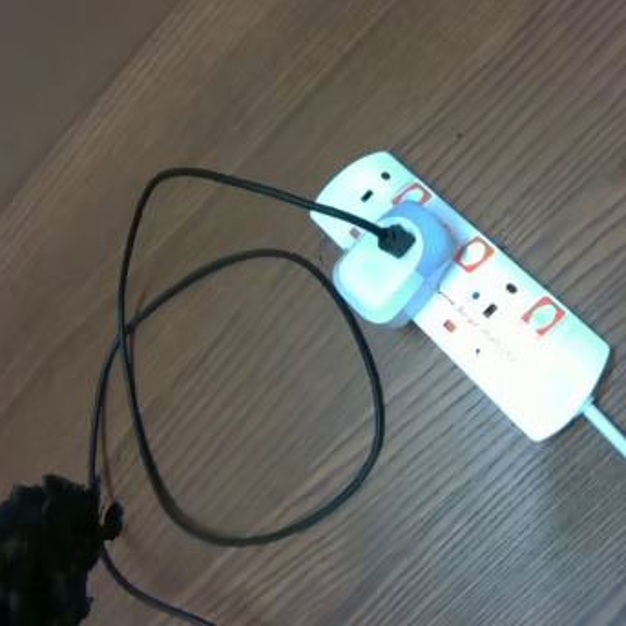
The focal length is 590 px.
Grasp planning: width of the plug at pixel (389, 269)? Probably around 6.8 centimeters.
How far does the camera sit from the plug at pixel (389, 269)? Roughly 32.6 centimeters from the viewpoint.
